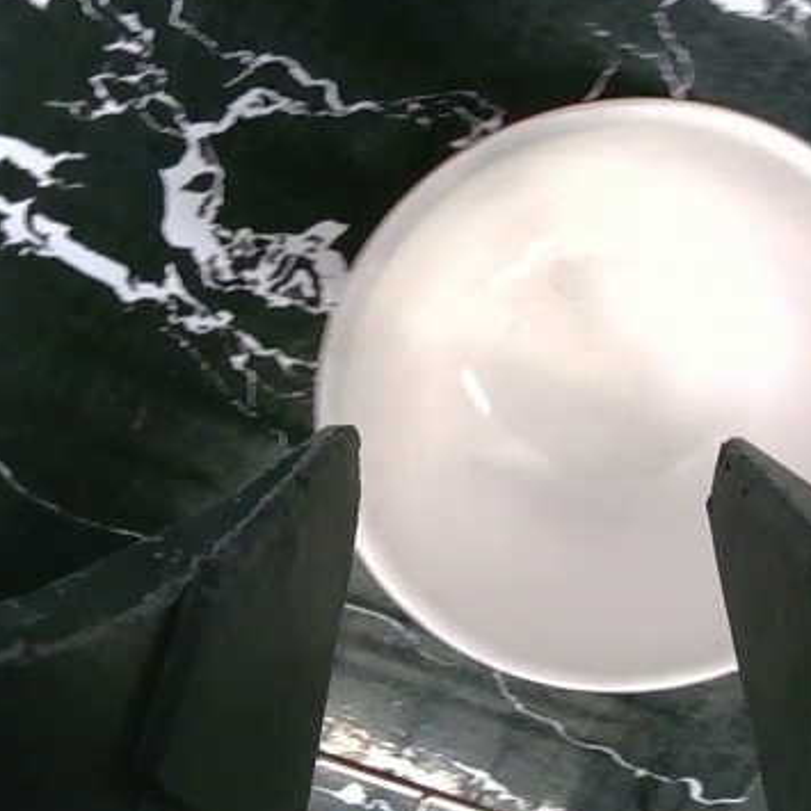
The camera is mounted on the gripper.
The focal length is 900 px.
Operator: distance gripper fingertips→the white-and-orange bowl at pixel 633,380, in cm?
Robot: 6.2 cm
